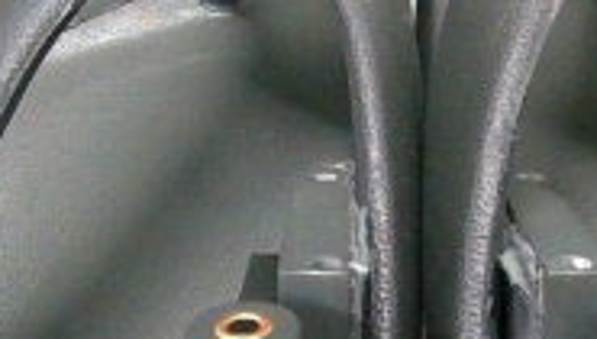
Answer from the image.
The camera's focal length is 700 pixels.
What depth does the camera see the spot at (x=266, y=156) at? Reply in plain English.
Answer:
Roughly 18 cm from the viewpoint.
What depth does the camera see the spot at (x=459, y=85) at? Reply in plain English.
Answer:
Roughly 9 cm from the viewpoint.
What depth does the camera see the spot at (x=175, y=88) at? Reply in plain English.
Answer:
Roughly 19 cm from the viewpoint.
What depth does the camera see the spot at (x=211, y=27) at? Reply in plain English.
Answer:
Roughly 20 cm from the viewpoint.
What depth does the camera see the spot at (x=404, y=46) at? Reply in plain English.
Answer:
Roughly 11 cm from the viewpoint.
